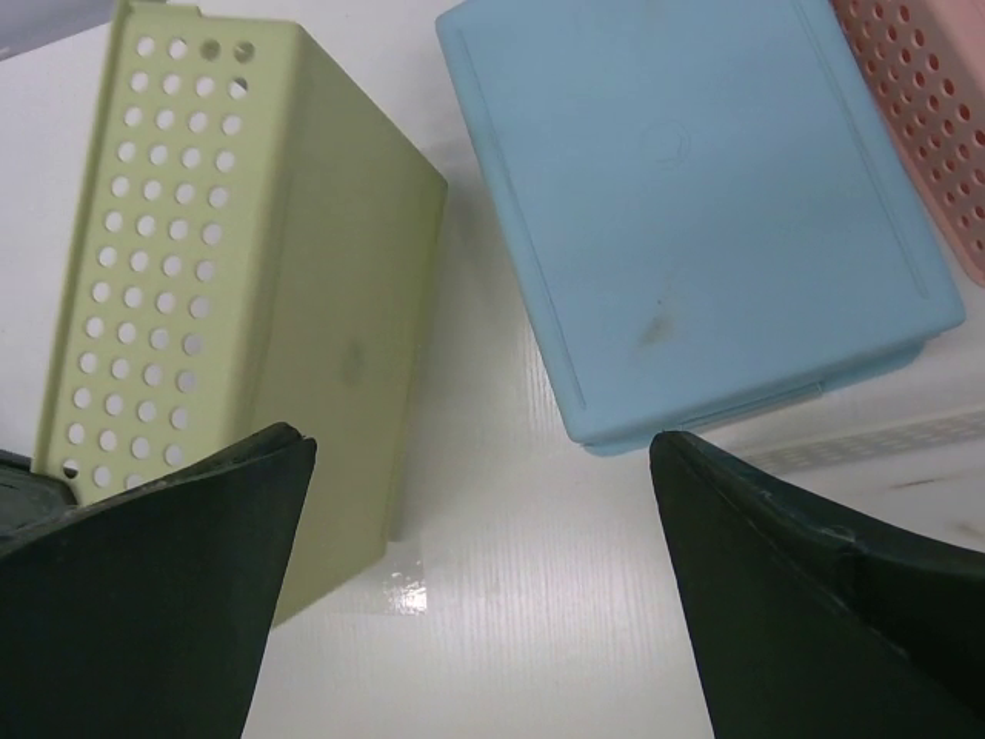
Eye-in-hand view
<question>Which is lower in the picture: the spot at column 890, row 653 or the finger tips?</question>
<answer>The spot at column 890, row 653</answer>
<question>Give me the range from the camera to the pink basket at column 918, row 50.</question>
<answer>30.1 centimeters</answer>
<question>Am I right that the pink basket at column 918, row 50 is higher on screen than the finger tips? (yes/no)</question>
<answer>Yes</answer>
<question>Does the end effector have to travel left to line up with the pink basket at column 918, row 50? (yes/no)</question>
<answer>No</answer>
